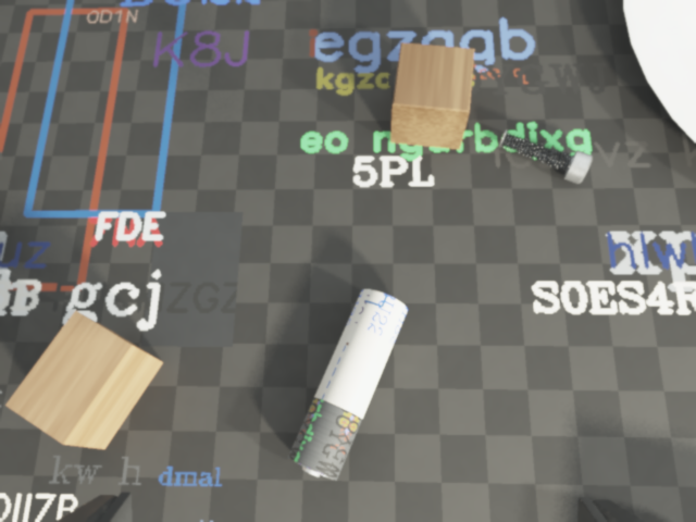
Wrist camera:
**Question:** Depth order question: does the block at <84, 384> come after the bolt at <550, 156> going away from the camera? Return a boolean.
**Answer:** false

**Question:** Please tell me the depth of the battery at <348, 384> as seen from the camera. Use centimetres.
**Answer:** 21.2 cm

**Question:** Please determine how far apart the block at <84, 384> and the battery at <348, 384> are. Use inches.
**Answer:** 3.4 in

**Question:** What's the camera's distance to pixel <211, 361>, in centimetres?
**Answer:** 23.5 cm

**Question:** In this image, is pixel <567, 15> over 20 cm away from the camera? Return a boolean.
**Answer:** true

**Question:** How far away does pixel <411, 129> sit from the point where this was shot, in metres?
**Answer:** 0.251 m

